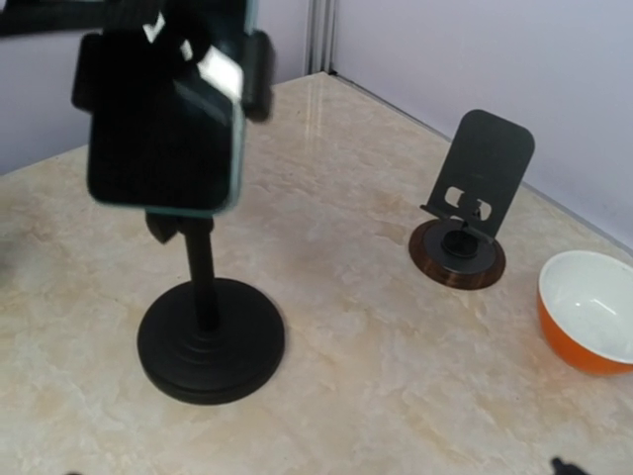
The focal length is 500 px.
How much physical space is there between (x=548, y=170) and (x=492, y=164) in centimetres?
22.4

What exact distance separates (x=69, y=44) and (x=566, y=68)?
1.875 ft

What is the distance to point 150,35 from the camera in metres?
0.206

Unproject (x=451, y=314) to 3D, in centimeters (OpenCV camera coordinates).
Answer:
(11.9, 6.5, 41.9)

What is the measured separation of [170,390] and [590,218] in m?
0.498

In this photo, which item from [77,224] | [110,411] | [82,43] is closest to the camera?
[82,43]

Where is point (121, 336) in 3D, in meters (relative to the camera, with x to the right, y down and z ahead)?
(-0.150, 0.078, 0.379)

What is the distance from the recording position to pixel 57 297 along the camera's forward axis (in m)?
0.403

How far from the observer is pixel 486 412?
34.9 cm

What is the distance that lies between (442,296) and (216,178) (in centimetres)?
28.5

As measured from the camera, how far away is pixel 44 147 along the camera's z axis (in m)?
0.593

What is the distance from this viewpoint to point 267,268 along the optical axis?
1.462ft

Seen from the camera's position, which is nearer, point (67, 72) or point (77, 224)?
point (77, 224)

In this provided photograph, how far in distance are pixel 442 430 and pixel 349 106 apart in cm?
47.5

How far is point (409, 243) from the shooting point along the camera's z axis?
48.0 centimetres

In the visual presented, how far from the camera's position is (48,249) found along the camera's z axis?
0.444 meters

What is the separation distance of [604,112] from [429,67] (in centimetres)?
24.7

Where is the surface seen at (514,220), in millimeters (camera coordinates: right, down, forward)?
(219, -19, 522)

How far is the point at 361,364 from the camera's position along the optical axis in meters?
0.376

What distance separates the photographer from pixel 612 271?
39.8cm

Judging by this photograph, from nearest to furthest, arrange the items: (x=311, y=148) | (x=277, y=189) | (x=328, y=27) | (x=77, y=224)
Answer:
(x=77, y=224), (x=277, y=189), (x=311, y=148), (x=328, y=27)

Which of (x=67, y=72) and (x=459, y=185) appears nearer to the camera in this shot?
(x=459, y=185)

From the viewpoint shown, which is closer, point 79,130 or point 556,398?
point 556,398
